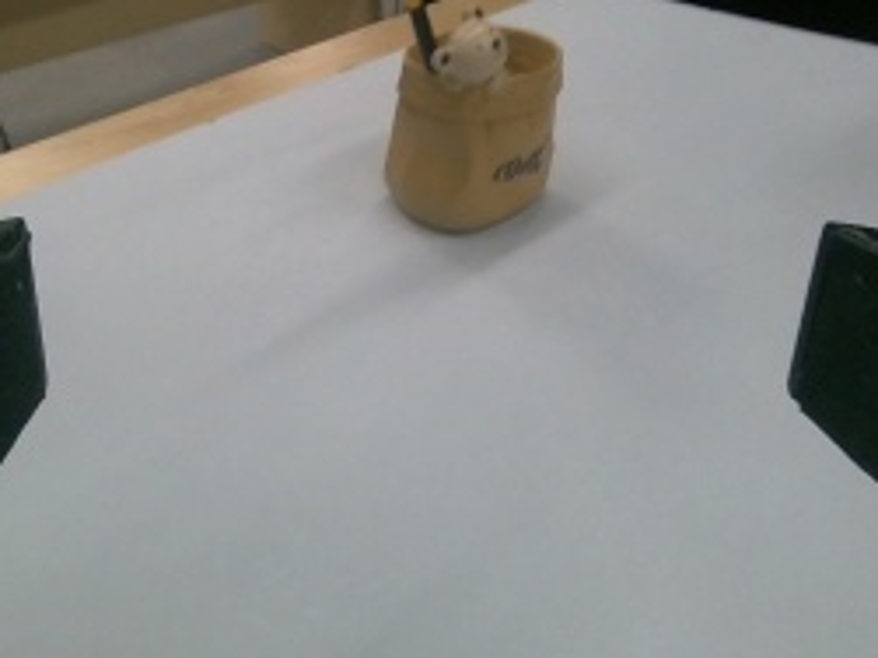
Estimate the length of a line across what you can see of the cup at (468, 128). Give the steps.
Real size ≈ 7.4 cm
Endpoints: (398, 119), (550, 139)
Size in the image = √((550 - 398)² + (139 - 119)²) = 153 px
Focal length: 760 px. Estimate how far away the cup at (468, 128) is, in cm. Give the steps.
Distance = focal length × real size / size in the image = 760 × 7.4 / 153 = 36.8 cm
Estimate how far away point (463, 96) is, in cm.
33.3
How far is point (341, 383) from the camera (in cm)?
29.7
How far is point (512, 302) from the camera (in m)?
0.330
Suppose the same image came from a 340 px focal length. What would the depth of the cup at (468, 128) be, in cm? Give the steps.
Distance = focal length × real size / size in the image = 340 × 7.4 / 153 = 16.4 cm
